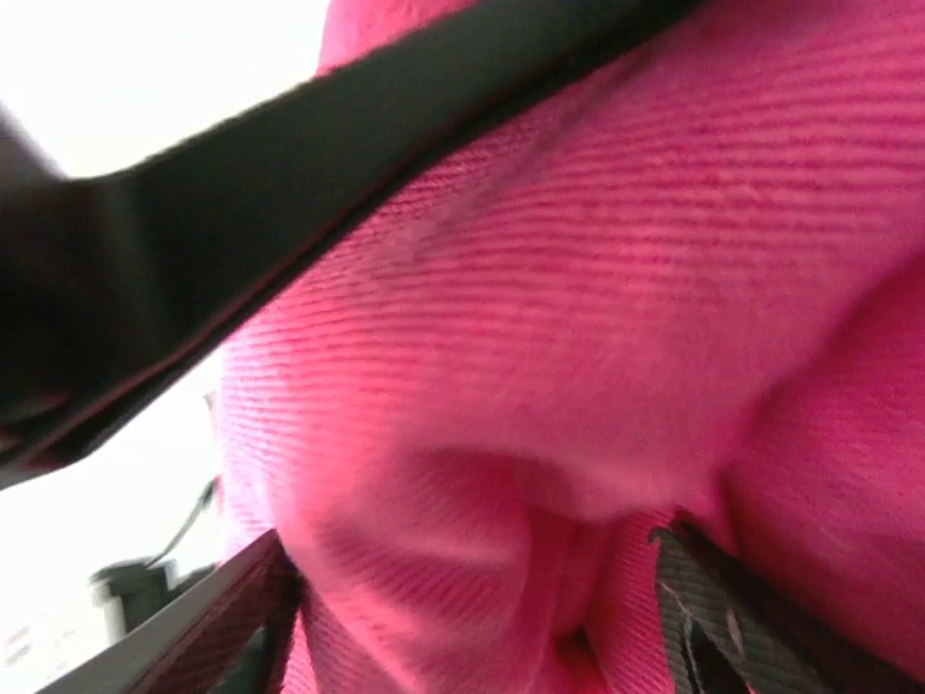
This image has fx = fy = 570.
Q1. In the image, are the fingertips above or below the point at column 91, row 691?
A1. above

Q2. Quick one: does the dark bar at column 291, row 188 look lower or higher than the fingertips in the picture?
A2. higher

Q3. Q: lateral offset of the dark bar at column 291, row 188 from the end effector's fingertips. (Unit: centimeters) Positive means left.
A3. +1.8

